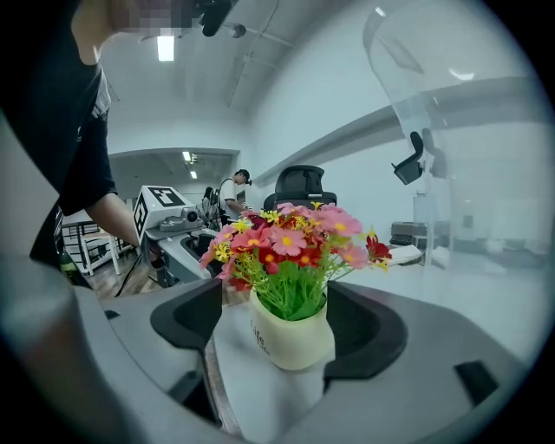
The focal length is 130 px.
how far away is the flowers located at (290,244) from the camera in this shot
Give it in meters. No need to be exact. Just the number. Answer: 0.10
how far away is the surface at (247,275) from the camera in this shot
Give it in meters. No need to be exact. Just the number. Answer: 0.12
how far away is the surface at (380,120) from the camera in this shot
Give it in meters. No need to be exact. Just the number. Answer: 0.59
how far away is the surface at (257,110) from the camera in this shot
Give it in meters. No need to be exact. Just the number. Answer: 1.91
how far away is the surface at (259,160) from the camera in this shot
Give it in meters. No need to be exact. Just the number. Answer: 2.01
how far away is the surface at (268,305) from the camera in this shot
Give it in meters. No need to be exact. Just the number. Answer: 0.13
